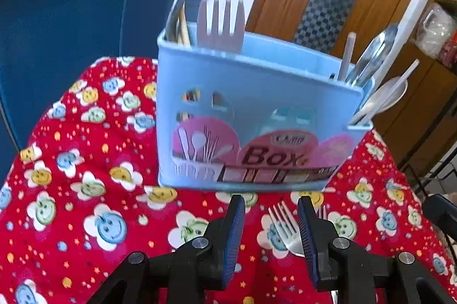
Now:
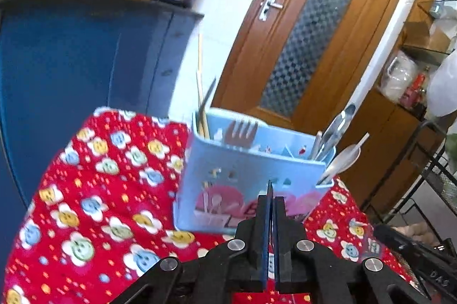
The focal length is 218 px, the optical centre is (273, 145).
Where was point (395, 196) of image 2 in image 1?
[432, 158]
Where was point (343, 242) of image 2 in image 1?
[379, 209]
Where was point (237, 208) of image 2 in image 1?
[231, 154]
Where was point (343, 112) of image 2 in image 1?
[383, 34]
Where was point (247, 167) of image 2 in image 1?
[238, 86]
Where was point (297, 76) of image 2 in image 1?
[327, 26]
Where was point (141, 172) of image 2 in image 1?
[129, 117]
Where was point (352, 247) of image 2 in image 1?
[390, 217]
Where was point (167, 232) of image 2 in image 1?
[146, 189]
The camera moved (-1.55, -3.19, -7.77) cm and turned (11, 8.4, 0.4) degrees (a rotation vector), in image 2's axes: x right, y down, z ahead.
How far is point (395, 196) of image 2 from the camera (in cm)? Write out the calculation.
Match in image 1: (432, 158)
Lens distortion: too large to triangulate
Estimated depth ~ 79.7 cm
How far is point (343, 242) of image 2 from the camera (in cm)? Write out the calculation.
Match in image 1: (379, 209)
Lens distortion: too large to triangulate
Estimated depth ~ 31.8 cm
